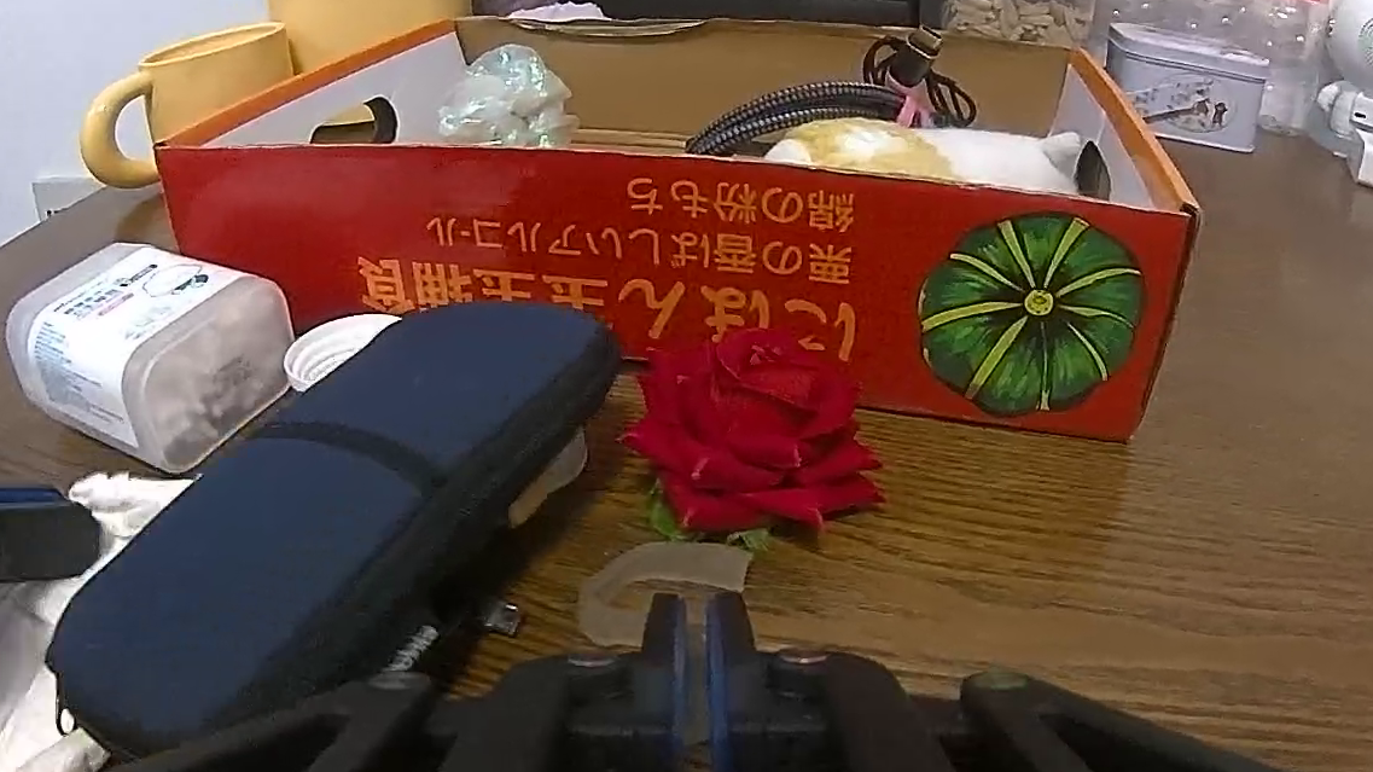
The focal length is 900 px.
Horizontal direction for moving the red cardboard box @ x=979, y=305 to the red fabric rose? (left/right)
Left
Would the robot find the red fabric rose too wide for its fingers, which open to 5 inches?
Nope
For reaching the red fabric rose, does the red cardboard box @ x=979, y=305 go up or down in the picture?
Down
